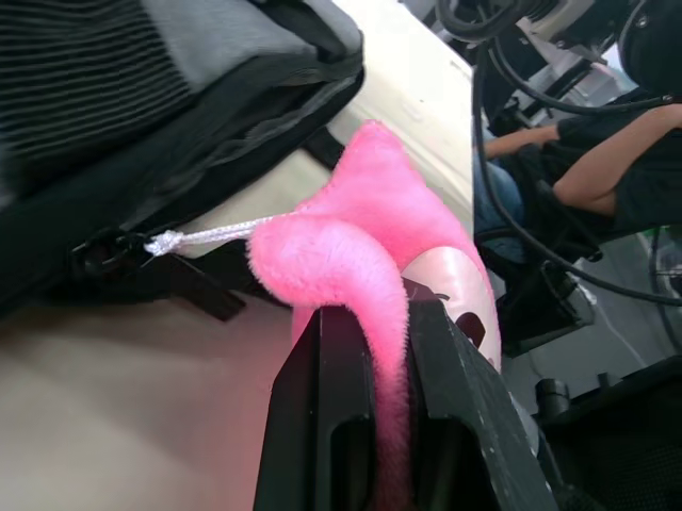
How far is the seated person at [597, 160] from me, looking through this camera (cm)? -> Approximately 91.0 centimetres.
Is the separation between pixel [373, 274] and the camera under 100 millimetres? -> Yes.
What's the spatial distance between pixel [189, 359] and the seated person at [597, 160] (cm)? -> Approximately 101.7 centimetres.
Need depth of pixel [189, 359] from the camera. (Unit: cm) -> Approximately 13.4 centimetres.
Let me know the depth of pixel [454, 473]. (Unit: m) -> Approximately 0.058 metres.
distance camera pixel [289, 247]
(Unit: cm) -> Approximately 7.2 centimetres.
